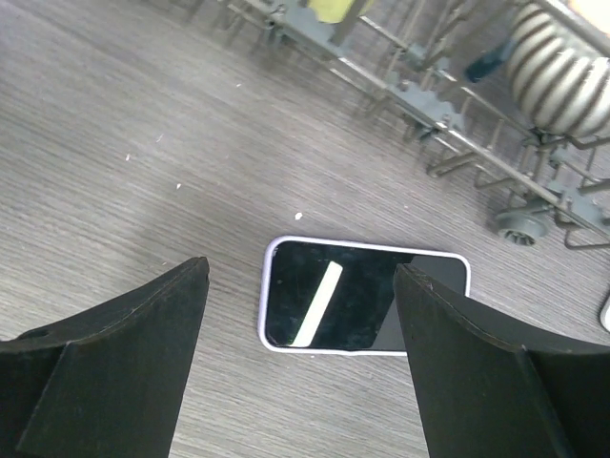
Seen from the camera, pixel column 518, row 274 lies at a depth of 30 centimetres.
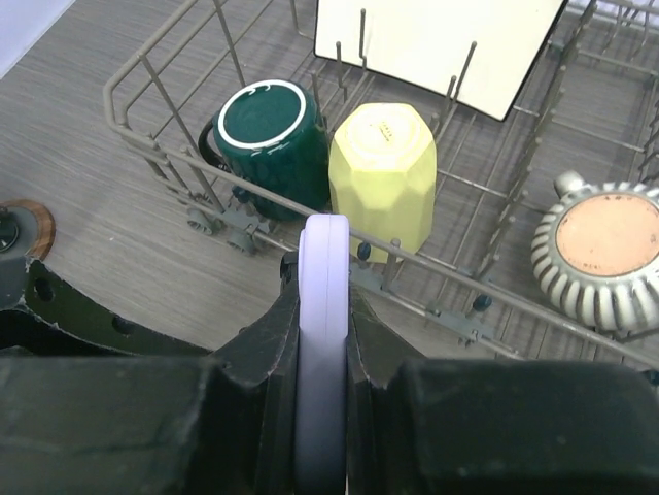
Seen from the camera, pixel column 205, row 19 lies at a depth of 33 centimetres.
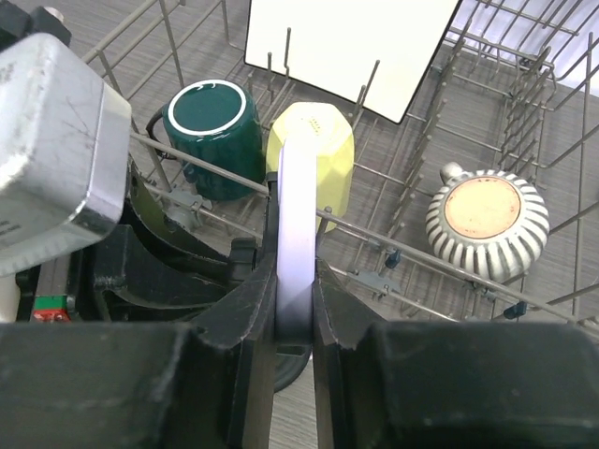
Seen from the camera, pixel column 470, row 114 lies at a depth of 51 centimetres.
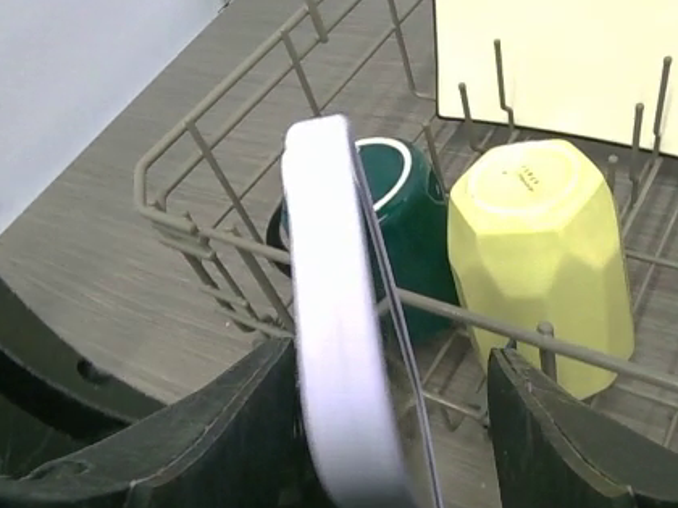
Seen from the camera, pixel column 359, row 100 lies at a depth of 58 centimetres.
